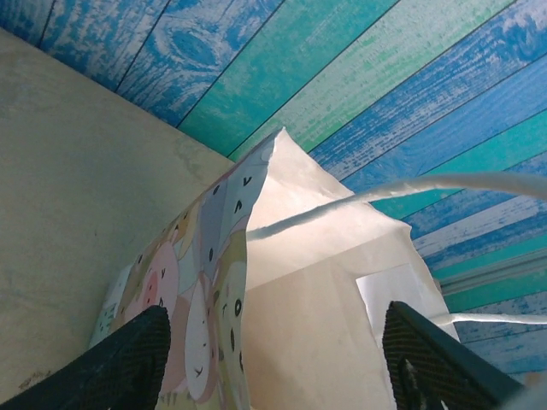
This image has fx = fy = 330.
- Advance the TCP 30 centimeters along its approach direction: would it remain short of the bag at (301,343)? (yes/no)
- no
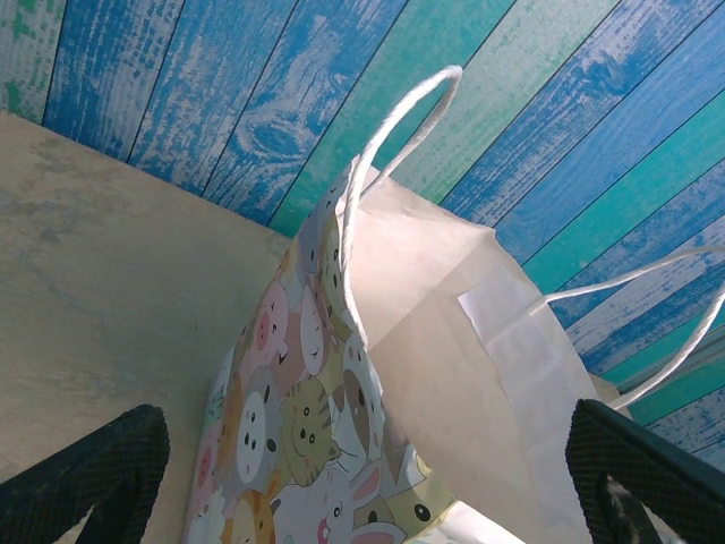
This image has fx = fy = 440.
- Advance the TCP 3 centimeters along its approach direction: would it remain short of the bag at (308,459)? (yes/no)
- yes
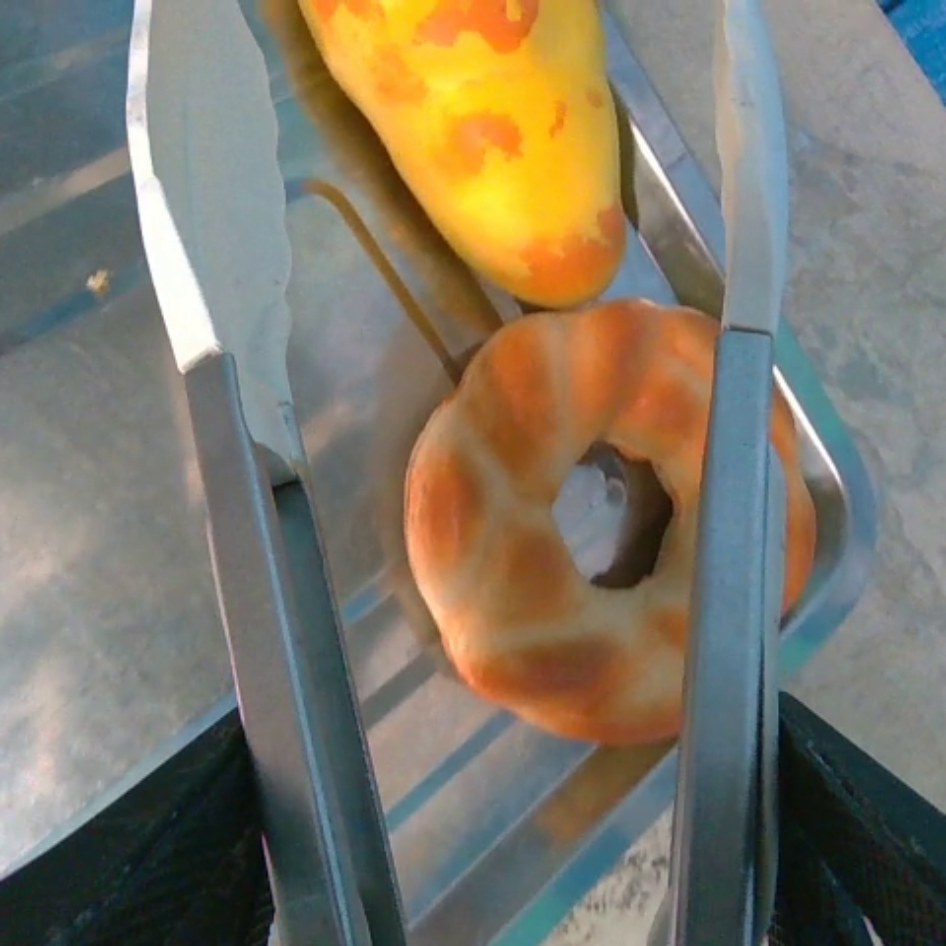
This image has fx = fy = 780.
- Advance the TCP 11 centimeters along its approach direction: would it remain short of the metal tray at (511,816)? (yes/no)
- no
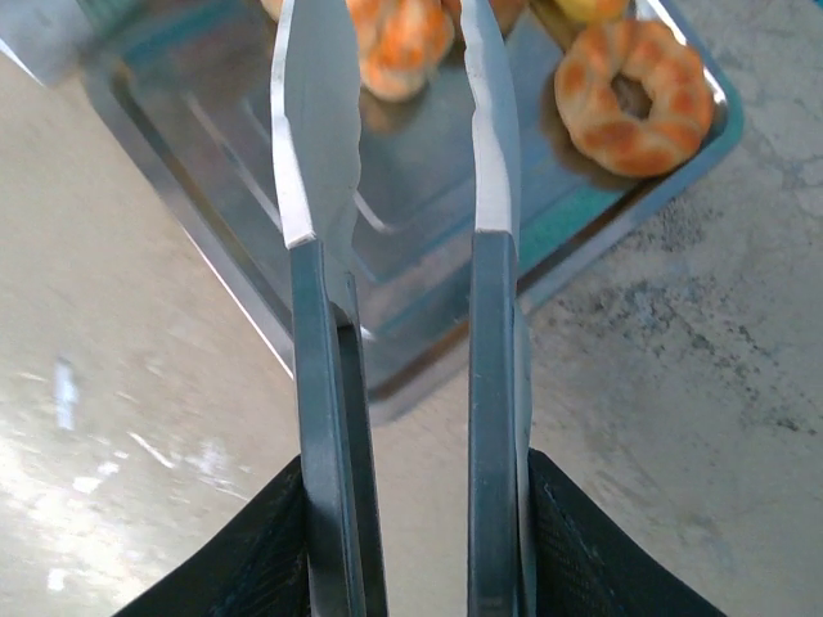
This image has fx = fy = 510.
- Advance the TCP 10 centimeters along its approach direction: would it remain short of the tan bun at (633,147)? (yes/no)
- yes
